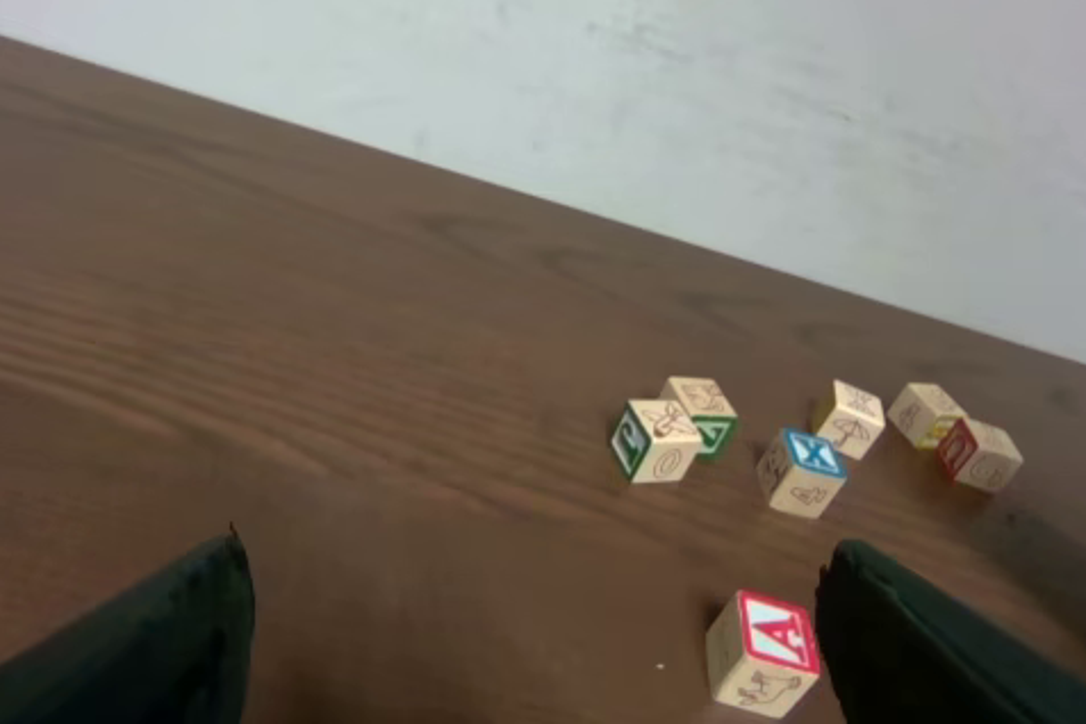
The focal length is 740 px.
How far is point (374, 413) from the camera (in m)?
0.348
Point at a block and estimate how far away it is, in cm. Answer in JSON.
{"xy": [797, 472], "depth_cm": 36.8}
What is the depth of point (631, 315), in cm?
50.0
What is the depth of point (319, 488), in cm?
30.2
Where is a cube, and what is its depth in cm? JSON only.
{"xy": [848, 420], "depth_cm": 42.2}
